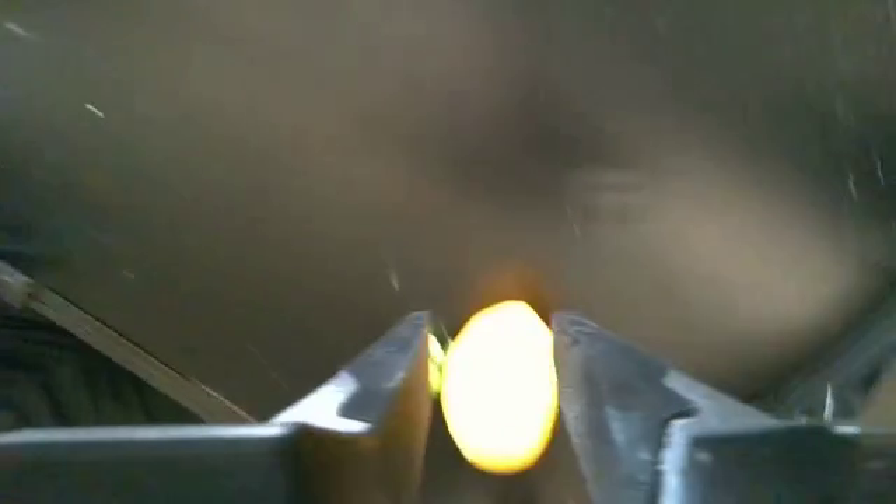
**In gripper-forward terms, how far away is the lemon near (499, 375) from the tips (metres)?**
About 0.073m along the axis.

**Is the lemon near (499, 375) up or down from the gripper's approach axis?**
Shift down.

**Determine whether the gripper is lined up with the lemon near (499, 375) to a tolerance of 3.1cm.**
no

